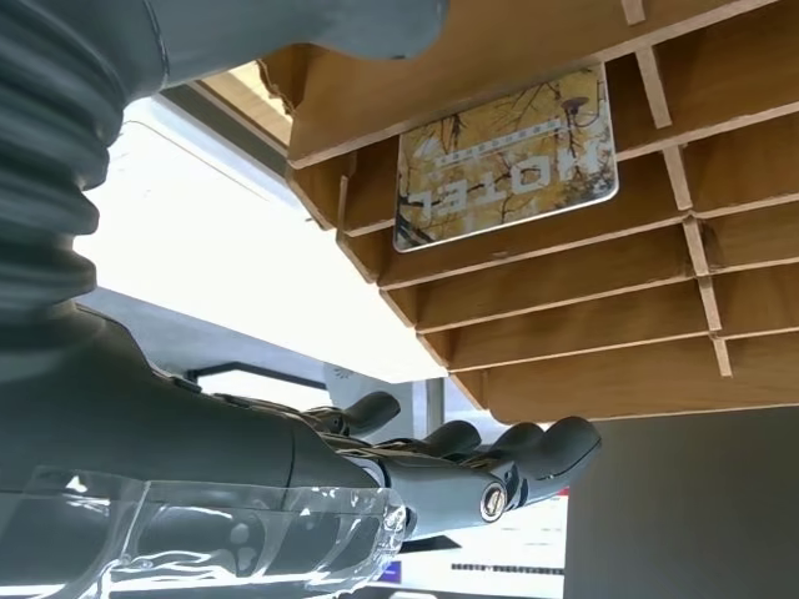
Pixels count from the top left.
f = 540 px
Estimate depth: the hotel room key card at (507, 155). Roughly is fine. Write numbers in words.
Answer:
twelve centimetres
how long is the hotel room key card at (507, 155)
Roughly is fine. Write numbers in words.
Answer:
five centimetres
